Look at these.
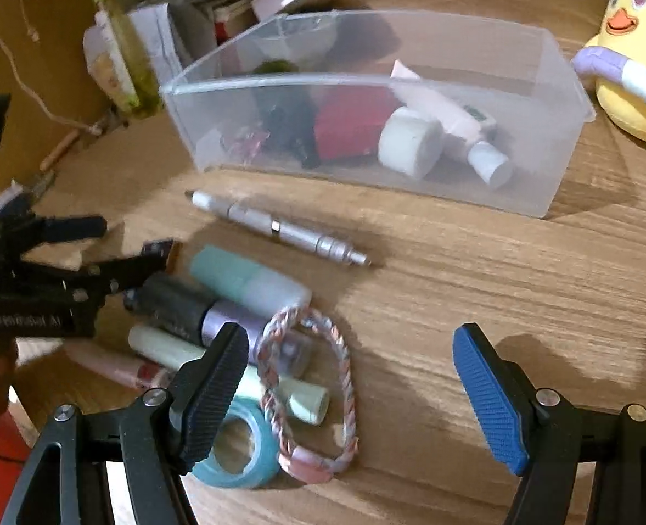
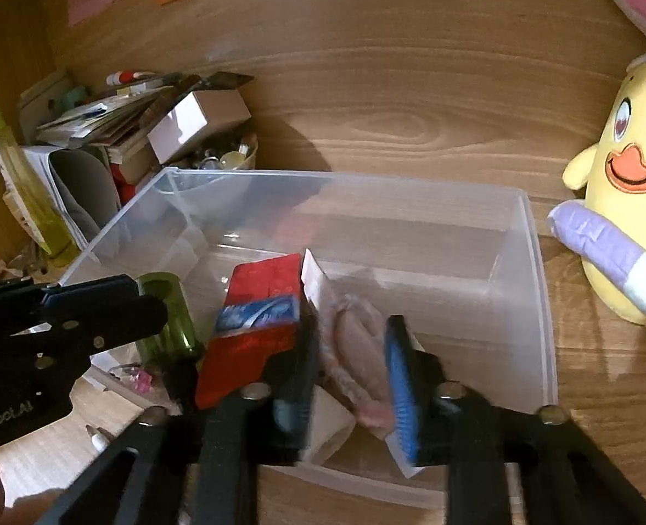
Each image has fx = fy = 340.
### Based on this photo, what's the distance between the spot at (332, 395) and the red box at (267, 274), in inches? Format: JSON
{"estimate_in": 4.3}

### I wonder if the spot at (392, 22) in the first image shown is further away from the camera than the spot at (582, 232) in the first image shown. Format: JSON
{"estimate": true}

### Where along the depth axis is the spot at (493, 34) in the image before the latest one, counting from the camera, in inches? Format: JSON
{"estimate_in": 8.1}

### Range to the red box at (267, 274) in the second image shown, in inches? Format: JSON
{"estimate_in": 9.4}

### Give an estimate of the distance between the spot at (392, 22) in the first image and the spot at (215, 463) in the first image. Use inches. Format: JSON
{"estimate_in": 12.9}

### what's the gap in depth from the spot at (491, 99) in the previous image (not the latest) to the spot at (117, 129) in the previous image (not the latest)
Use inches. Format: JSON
{"estimate_in": 9.8}

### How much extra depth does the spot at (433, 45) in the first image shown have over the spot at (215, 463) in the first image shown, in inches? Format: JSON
{"estimate_in": 4.8}

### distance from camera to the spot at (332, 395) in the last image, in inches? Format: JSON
{"estimate_in": 6.2}

